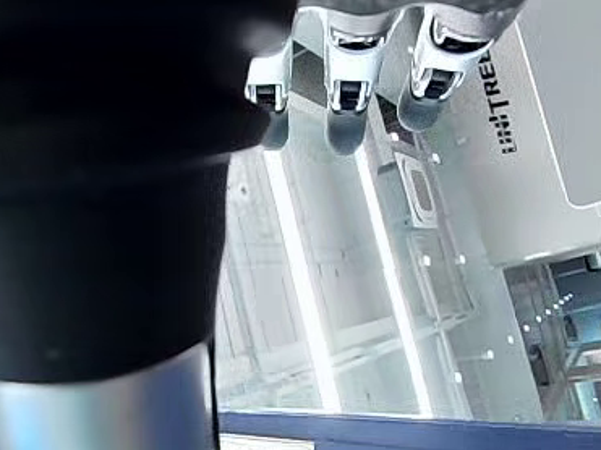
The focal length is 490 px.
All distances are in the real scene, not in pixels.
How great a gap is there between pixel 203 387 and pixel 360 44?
0.115 m

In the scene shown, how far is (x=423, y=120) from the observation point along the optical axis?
17.0cm

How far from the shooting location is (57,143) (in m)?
0.055

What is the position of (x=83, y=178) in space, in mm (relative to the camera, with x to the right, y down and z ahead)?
(-26, -5, 57)

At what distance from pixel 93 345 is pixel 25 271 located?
0.044 ft

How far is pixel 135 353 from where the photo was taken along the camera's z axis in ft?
0.216

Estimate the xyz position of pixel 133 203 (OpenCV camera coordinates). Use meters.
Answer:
(-0.021, -0.003, 0.062)

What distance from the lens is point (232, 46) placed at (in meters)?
0.064

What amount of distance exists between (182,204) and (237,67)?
20 millimetres

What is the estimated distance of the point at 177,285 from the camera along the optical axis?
69 millimetres

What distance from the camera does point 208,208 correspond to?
71 mm

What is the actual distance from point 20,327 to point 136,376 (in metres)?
0.017

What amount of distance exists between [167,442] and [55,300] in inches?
1.10

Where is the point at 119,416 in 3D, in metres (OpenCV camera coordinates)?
(-0.026, 0.027, 0.066)

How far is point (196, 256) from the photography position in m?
0.071

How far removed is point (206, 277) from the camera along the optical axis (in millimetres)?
73

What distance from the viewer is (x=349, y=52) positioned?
15.7 cm

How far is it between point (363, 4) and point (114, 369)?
0.283 feet
